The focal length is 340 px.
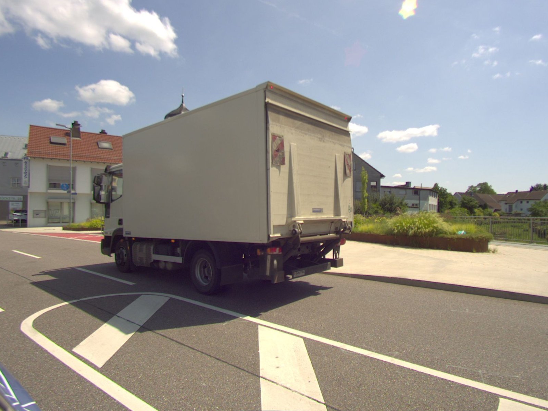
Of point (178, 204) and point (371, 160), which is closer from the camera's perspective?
point (371, 160)

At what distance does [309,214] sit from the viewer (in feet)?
13.8

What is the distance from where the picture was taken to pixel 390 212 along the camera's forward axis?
232 inches

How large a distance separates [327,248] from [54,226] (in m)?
33.0

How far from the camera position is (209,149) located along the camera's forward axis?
5447 millimetres

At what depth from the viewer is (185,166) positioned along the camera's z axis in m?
5.89

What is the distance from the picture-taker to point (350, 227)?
4725 mm

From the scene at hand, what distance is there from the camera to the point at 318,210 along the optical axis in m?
4.22

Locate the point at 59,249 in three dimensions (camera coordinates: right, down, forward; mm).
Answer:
(-8241, 1630, 13072)

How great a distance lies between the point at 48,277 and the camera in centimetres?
736

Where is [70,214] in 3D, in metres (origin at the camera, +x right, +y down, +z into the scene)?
(-19.03, 0.78, 31.78)

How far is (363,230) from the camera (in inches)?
204

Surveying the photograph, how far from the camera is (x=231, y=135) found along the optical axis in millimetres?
5104

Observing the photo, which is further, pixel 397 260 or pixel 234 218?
pixel 397 260

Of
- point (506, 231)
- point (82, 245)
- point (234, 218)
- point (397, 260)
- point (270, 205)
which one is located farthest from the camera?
point (506, 231)

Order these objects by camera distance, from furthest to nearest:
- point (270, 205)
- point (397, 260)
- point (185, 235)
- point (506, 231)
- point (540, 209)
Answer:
point (540, 209) > point (506, 231) > point (397, 260) > point (185, 235) > point (270, 205)

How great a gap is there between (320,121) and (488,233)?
10299 millimetres

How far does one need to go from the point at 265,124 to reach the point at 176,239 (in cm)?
269

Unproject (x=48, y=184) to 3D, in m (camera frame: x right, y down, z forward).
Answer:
(-20.02, -1.79, 30.20)

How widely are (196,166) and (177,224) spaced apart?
1.10 meters

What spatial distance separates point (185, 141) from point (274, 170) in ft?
6.91

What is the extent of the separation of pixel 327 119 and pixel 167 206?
338 centimetres

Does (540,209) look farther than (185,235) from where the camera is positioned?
Yes
